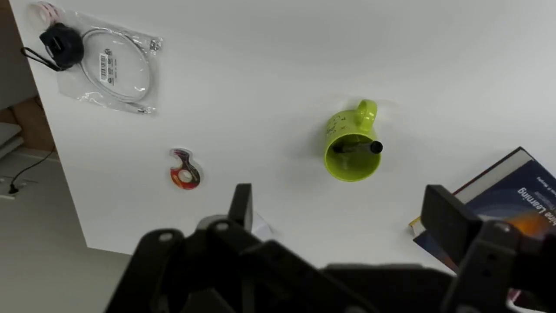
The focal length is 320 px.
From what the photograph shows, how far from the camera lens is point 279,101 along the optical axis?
55.7 centimetres

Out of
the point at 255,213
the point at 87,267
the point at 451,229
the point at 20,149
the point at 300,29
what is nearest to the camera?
the point at 451,229

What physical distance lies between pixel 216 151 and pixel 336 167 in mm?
243

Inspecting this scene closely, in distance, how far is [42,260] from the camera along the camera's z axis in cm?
108.0

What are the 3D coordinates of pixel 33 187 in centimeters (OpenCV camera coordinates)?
(-106.5, 12.5, 138.3)

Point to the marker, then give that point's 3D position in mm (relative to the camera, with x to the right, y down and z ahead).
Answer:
(362, 148), at (124, -15, 473)

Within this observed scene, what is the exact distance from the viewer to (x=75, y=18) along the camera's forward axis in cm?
53.0

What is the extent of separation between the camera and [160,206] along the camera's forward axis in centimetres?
72.0

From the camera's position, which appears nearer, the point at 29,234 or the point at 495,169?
the point at 495,169

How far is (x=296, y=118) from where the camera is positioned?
0.569m

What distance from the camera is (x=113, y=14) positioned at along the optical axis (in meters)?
0.519

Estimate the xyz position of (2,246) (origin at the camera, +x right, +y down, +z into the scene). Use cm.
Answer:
(-95.8, 30.4, 110.4)

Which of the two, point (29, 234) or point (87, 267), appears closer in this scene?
point (87, 267)

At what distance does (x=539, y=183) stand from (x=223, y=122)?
0.555 m

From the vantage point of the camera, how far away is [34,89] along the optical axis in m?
1.412

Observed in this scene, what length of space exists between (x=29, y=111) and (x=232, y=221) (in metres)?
1.856

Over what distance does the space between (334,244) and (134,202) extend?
460 millimetres

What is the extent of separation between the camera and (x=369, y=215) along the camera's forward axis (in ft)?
2.147
